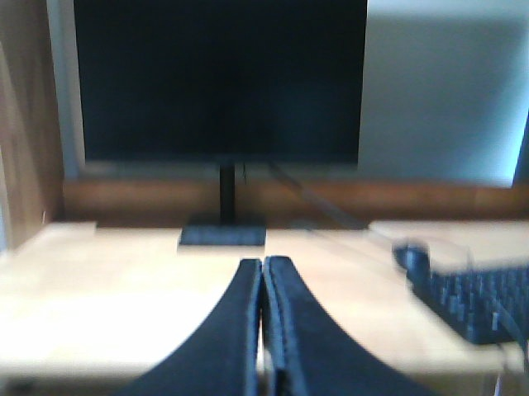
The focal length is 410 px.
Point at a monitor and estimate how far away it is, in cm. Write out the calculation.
Position in the image: (219, 78)
Edges: (82, 122), (359, 122)
Size in the image = 359 - 82 = 277 px
Physical size ~ 55.9 cm
Depth = focal length * physical size / size in the image = 410 * 55.9 / 277 = 82.7 cm
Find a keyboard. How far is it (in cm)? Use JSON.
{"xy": [475, 301], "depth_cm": 57.7}
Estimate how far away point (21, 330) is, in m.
0.54
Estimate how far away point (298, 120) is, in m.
0.84
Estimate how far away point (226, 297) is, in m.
0.09
